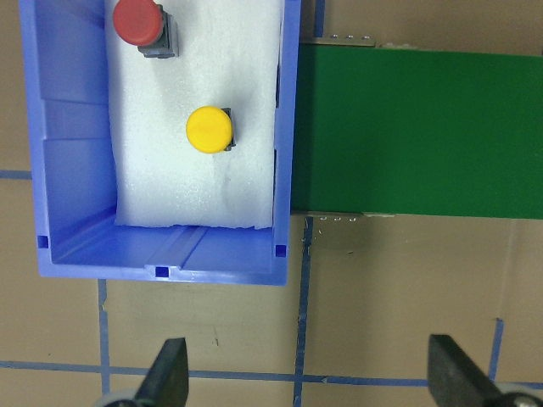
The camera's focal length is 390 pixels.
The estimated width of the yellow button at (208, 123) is 3.8 cm.
